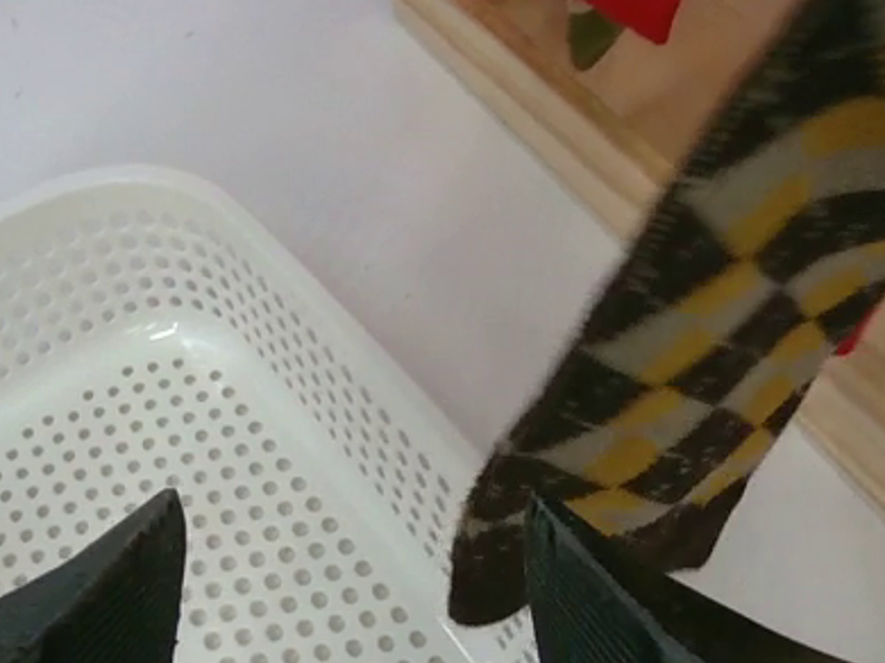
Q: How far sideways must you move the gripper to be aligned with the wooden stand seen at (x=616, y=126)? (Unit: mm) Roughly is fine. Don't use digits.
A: right by one hundred twenty millimetres
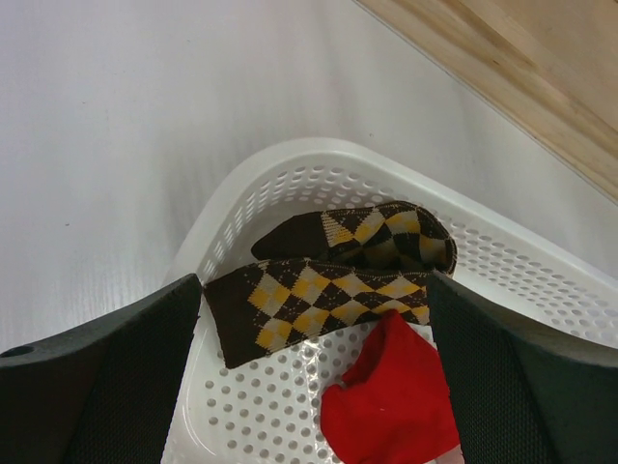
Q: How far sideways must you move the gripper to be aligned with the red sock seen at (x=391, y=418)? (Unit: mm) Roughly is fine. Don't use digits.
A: right by fifty-three millimetres
